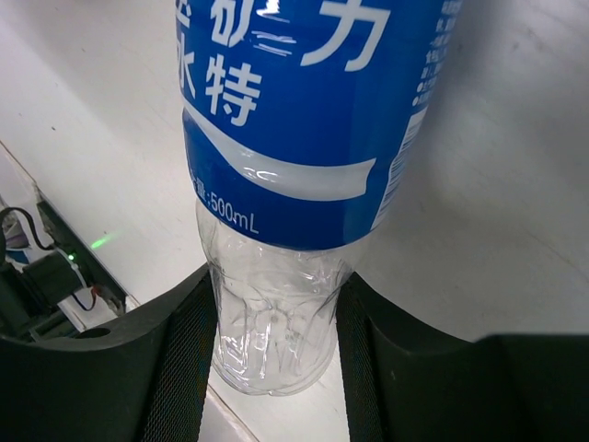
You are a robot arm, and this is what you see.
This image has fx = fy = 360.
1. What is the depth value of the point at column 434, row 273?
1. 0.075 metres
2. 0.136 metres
2.
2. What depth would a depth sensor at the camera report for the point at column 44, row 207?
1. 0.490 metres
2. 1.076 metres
1.
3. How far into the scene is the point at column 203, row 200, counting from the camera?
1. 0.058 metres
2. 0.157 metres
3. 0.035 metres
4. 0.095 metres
4.
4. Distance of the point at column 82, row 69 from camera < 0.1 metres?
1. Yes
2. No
2.
